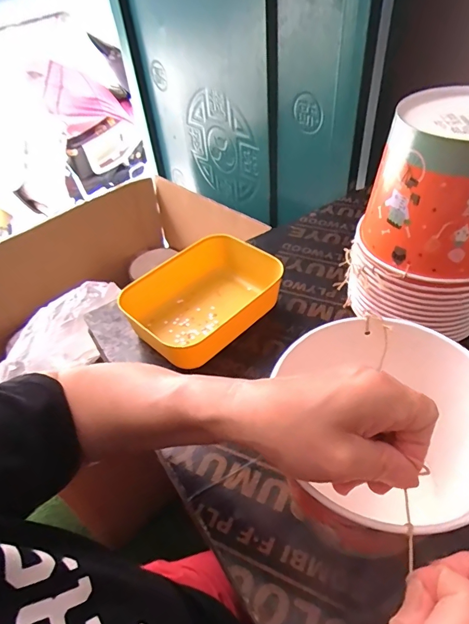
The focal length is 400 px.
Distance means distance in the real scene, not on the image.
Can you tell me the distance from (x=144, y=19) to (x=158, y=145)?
34.1 cm

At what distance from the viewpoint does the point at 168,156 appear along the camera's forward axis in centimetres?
122.4

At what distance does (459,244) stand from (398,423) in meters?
0.244

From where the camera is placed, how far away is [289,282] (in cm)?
57.8

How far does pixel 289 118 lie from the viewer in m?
0.792

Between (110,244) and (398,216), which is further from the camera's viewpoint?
(110,244)

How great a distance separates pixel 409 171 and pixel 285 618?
1.289ft

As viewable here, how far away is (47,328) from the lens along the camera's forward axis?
24.79 inches

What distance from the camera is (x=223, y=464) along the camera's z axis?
15.62 inches

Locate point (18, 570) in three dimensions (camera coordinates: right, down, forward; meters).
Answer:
(-0.112, 0.134, 0.203)

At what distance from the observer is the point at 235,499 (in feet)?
1.217

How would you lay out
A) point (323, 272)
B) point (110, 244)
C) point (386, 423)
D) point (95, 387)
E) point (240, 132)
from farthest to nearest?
point (110, 244)
point (240, 132)
point (323, 272)
point (95, 387)
point (386, 423)

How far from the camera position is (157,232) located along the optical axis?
1.284 meters

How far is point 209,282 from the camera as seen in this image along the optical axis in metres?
0.577

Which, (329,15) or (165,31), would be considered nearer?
(329,15)

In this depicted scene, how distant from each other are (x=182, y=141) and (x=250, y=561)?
1.050 meters

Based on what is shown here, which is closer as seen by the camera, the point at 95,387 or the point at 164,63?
the point at 95,387

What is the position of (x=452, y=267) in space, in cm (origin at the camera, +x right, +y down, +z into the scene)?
(21.4, -4.3, 40.2)

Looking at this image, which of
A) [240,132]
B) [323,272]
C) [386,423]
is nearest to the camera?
[386,423]

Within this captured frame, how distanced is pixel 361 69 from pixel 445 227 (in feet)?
1.201

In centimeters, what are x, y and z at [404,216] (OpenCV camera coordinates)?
(16.5, -9.2, 39.8)

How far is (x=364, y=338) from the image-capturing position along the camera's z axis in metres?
0.344

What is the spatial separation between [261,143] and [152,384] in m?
0.725
